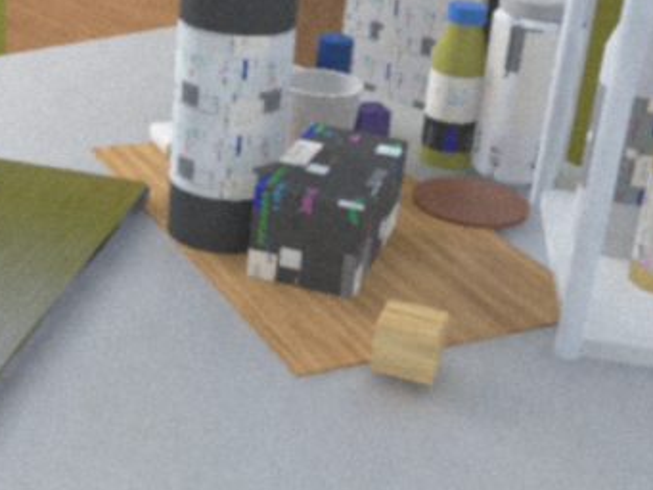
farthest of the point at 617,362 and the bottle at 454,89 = bottle at 454,89
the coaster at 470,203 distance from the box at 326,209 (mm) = 202
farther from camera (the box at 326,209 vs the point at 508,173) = point at 508,173
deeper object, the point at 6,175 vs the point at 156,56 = point at 156,56
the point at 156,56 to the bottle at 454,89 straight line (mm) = 371
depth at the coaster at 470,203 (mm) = 875
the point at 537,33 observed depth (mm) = 875
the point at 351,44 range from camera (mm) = 987
